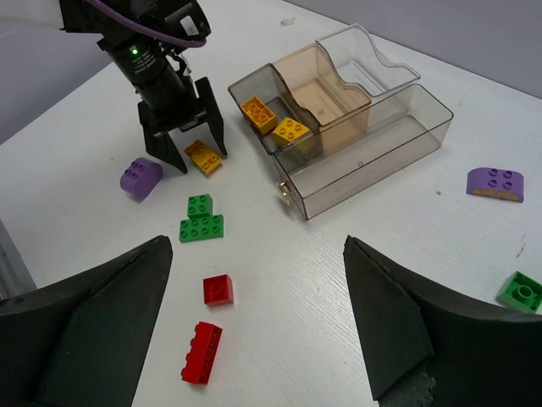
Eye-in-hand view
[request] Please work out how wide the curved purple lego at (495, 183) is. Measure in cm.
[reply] 3.6 cm
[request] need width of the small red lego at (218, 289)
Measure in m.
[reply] 0.037 m
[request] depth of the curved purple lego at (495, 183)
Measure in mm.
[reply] 407 mm
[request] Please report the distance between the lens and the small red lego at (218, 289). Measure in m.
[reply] 0.415 m
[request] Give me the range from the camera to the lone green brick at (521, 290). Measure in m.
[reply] 0.351 m
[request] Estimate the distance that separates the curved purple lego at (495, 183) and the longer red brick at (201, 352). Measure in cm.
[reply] 40.6 cm
